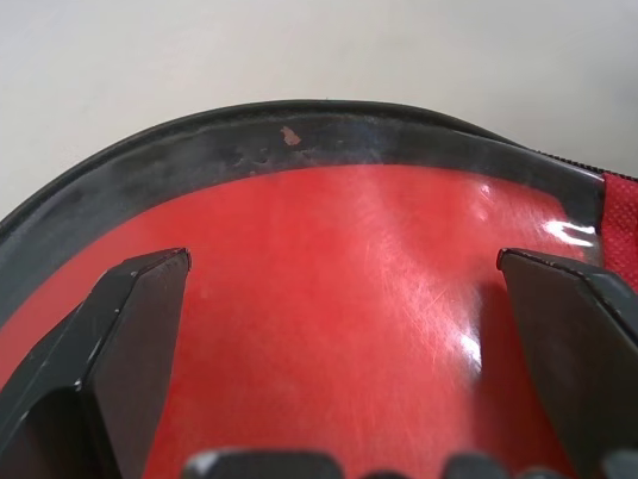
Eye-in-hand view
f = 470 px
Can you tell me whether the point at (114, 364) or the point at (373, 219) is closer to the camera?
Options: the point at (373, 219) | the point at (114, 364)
the point at (114, 364)

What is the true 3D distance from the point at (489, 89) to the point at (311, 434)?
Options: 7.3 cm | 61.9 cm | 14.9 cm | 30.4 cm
14.9 cm

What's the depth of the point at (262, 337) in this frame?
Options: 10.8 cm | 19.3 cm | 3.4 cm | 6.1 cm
10.8 cm

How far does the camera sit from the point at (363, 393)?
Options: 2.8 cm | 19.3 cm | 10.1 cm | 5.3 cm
10.1 cm

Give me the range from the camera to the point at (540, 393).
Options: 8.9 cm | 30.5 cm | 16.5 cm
8.9 cm

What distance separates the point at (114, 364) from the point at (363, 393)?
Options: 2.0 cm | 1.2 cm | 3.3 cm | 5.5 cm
5.5 cm

